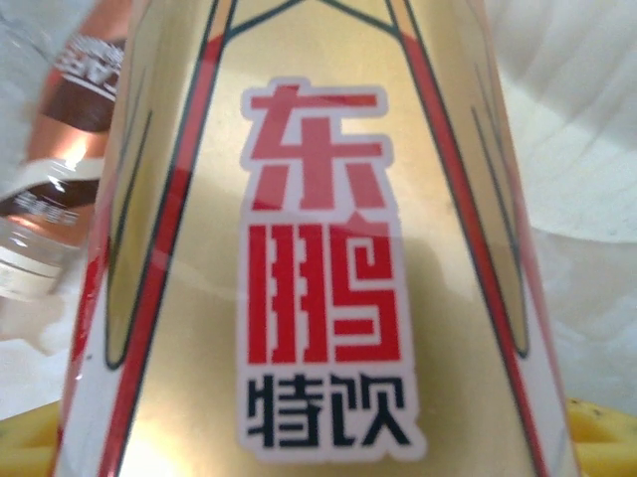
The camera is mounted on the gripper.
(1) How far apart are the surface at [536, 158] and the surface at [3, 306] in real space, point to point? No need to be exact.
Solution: 236 millimeters
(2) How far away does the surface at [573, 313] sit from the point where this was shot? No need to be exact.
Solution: 169 millimeters
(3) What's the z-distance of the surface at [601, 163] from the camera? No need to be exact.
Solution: 132 millimeters
